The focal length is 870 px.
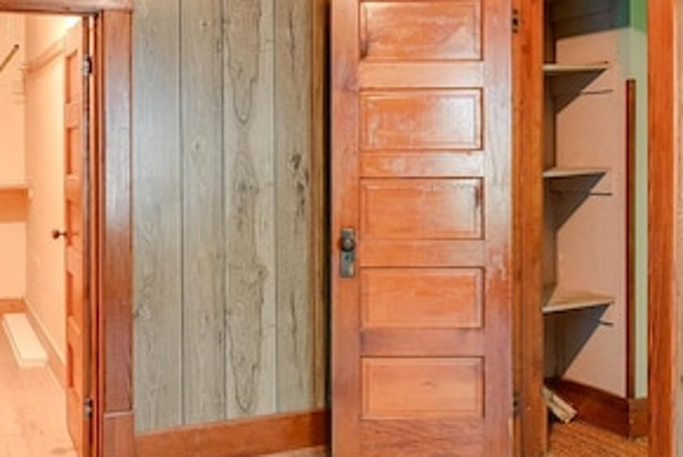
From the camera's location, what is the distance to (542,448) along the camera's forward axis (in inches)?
147

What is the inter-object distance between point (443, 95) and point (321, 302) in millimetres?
1021

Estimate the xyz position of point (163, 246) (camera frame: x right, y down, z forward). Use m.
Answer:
(-0.71, 0.07, 3.43)

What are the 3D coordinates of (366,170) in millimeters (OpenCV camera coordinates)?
(94, -231, 3412)

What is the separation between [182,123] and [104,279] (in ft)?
2.23

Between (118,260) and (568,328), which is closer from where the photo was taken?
(118,260)

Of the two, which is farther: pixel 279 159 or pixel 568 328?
pixel 568 328

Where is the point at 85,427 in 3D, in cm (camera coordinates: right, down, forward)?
(-103, 79, 352)

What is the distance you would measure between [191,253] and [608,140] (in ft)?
6.63

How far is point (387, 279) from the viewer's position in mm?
3453

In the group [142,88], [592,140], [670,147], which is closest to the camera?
[670,147]

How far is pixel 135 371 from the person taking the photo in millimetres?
3408

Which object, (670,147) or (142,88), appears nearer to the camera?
(670,147)

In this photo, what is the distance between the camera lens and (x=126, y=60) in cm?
329

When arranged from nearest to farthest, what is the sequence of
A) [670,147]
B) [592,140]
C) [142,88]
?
[670,147] → [142,88] → [592,140]

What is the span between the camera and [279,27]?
3548 mm

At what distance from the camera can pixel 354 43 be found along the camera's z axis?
3361 mm

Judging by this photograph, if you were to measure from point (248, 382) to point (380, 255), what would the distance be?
77cm

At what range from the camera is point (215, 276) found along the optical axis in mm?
3526

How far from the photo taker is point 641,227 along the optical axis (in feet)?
13.2

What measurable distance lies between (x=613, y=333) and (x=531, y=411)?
724 mm

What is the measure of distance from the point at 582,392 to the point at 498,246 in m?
1.26

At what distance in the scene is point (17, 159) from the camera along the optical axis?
663 cm
